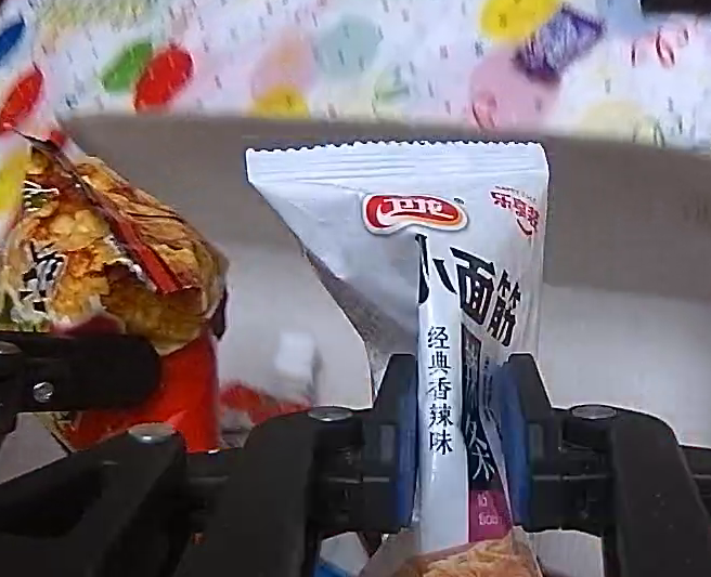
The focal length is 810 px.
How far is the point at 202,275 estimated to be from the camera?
0.20 meters

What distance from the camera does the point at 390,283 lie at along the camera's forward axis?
14.3 centimetres

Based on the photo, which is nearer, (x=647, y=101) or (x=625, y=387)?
(x=625, y=387)

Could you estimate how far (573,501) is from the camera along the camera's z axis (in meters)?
0.09

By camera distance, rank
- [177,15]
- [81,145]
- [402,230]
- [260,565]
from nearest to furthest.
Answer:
1. [260,565]
2. [402,230]
3. [81,145]
4. [177,15]

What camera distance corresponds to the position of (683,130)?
32.6 cm

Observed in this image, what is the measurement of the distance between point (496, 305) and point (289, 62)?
319 mm

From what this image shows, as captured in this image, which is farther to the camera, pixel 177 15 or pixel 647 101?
pixel 177 15

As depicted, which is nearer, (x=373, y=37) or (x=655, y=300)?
(x=655, y=300)

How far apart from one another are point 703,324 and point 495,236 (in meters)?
0.19

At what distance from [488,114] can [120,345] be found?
0.762 feet

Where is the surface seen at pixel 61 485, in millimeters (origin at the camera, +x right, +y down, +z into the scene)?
(-32, 22, 82)

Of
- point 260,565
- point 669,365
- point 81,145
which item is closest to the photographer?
point 260,565

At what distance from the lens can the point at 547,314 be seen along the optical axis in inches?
12.61

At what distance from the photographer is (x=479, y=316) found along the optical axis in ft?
0.45

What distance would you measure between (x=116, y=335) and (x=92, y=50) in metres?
0.37

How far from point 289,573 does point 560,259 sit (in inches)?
9.79

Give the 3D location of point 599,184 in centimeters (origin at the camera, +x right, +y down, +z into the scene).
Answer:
(7.5, -3.1, 24.0)

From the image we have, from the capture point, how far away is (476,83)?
37.5 cm

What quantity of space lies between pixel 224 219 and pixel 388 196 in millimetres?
236

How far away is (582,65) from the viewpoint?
0.36 meters

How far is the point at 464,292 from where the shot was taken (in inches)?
5.37

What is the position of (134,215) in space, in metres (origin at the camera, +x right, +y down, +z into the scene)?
(-0.057, -0.018, 0.205)
